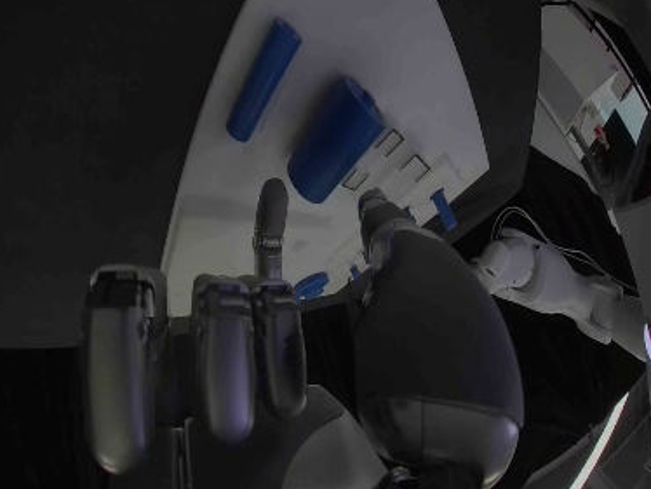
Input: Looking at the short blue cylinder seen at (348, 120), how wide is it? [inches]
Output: Approx. 1.2 inches.
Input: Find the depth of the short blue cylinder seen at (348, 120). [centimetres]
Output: Approx. 11.2 centimetres.
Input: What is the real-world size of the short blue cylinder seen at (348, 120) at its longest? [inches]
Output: Approx. 2.4 inches.
